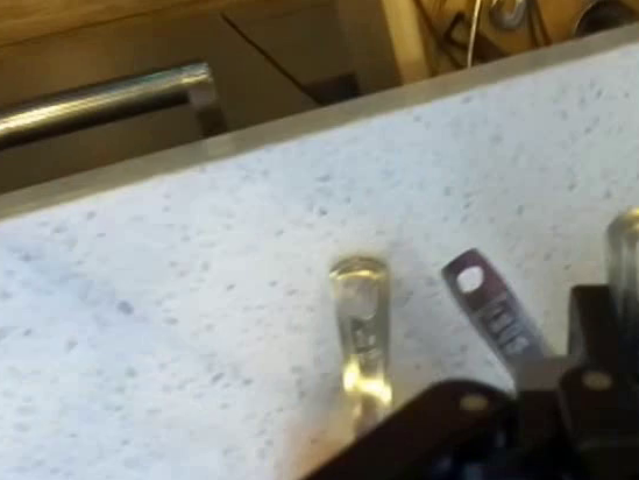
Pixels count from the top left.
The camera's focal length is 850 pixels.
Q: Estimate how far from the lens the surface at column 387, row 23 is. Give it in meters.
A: 0.348 m or so.
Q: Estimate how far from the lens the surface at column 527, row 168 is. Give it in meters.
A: 0.302 m or so.
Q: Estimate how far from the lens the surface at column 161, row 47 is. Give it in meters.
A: 0.819 m or so.
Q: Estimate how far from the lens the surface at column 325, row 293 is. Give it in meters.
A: 0.303 m or so.
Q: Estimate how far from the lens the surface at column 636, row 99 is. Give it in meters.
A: 0.301 m or so.
